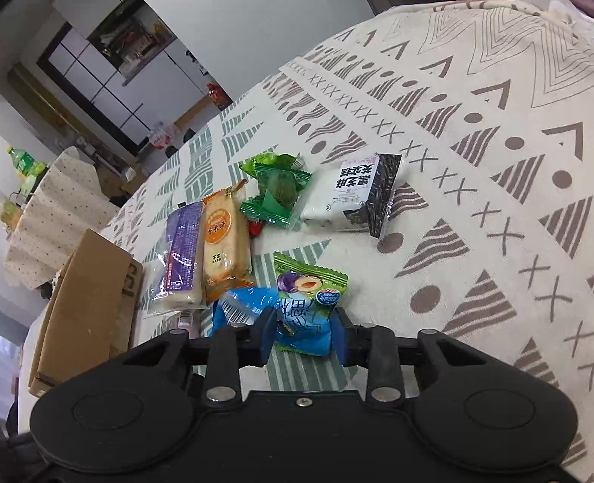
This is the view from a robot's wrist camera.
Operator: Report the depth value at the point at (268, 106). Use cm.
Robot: 38.4 centimetres
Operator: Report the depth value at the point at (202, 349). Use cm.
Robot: 8.5 centimetres
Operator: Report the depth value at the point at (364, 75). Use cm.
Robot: 29.0 centimetres
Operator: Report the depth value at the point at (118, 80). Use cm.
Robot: 215.8 centimetres
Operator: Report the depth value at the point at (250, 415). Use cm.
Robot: 5.0 centimetres
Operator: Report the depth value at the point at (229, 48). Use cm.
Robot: 109.3 centimetres
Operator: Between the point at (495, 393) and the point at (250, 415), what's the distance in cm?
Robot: 5.6 centimetres
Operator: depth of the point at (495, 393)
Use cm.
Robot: 4.6 centimetres
